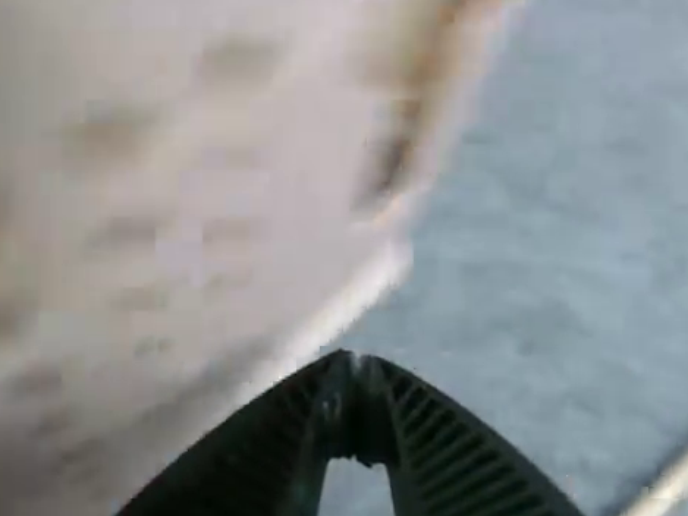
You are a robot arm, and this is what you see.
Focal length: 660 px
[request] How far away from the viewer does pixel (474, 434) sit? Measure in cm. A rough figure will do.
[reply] 10 cm
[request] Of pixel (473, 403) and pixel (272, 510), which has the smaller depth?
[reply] Pixel (272, 510)
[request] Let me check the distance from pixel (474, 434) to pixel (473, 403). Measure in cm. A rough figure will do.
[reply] 9 cm
